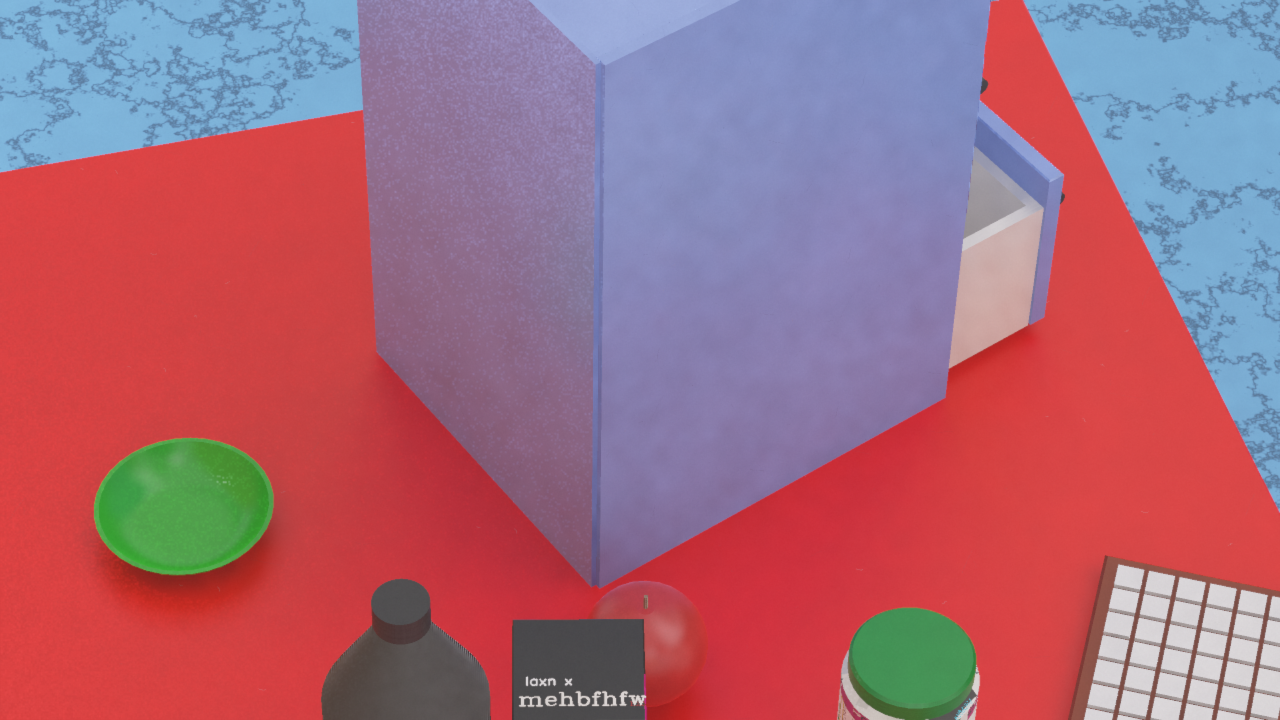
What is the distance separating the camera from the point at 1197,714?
2.19 meters

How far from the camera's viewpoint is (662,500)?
2255 millimetres

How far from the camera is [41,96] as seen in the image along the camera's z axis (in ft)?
12.80

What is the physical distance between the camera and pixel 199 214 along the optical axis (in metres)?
2.49

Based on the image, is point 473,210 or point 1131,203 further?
point 1131,203

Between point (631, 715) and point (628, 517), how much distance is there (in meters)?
0.31

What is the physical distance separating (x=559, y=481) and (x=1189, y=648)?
1.290 feet

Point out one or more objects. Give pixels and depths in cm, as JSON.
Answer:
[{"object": "bowl", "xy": [183, 506], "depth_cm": 230.8}]

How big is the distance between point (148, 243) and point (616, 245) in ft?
1.70

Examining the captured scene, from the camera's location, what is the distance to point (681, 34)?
1.97m

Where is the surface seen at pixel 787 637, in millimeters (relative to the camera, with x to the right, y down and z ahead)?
(90, 169, 2250)

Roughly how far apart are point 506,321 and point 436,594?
18.5 centimetres

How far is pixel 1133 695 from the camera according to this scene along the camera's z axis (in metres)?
2.20

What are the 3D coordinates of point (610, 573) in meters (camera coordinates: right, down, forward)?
(-0.018, 0.131, 2.271)

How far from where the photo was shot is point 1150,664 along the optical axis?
7.280 feet

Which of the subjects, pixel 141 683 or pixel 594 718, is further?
pixel 141 683

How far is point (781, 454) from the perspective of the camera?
2306 mm

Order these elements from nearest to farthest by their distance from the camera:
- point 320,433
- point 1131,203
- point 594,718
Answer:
point 594,718, point 320,433, point 1131,203
